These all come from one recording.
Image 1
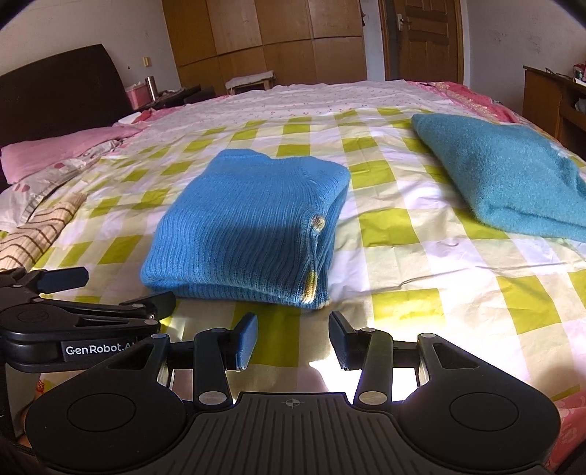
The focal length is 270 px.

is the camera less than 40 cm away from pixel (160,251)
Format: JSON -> {"estimate": true}
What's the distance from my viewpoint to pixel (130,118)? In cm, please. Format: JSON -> {"estimate_cm": 121.4}
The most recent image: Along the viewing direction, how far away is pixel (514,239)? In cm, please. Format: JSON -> {"estimate_cm": 22.1}
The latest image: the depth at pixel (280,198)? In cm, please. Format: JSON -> {"estimate_cm": 23.1}
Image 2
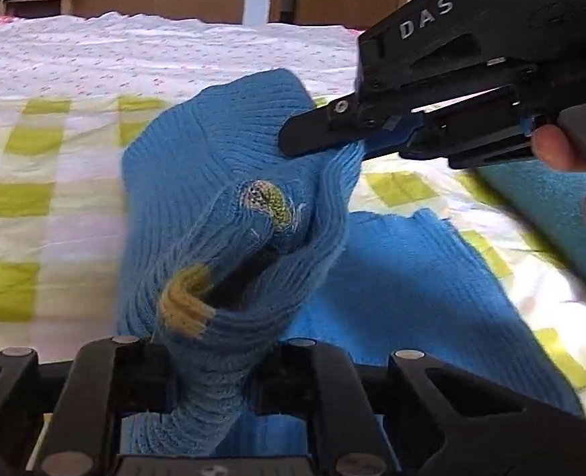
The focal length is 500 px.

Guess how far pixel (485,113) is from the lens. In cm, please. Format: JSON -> {"estimate_cm": 18.3}
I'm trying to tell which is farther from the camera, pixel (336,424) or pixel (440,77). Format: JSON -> {"estimate": "pixel (440,77)"}
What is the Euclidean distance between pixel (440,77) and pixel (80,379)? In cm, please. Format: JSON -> {"estimate_cm": 13.7}
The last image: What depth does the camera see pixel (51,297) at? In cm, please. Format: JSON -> {"estimate_cm": 26.8}
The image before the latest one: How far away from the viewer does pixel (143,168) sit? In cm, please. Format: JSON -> {"estimate_cm": 50.7}
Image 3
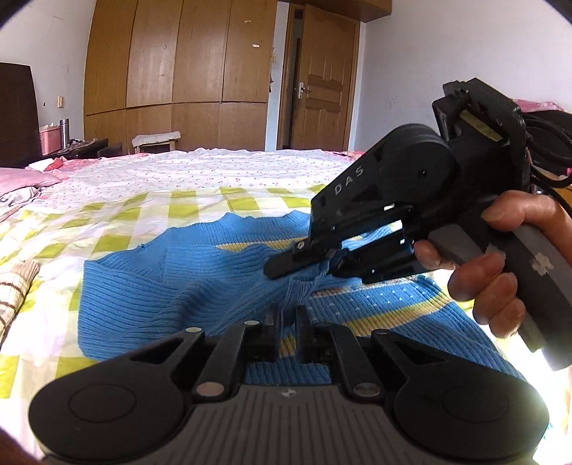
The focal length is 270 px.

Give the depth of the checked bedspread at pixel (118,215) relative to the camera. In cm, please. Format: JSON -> {"estimate_cm": 41.6}
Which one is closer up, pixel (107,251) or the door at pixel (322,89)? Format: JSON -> {"estimate": "pixel (107,251)"}
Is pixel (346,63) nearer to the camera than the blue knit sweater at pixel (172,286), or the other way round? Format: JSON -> {"estimate": "blue knit sweater at pixel (172,286)"}
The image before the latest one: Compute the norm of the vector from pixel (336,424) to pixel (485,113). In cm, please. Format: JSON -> {"estimate_cm": 15.0}
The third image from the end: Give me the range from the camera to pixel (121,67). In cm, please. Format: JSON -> {"estimate_cm": 130.8}
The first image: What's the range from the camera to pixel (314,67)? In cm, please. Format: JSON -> {"estimate_cm": 192.7}
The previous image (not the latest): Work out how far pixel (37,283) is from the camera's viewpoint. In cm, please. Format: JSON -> {"estimate_cm": 27.5}
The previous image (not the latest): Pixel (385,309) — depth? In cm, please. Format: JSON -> {"estimate_cm": 29.1}
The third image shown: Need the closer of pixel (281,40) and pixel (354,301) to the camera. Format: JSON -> {"estimate": "pixel (354,301)"}
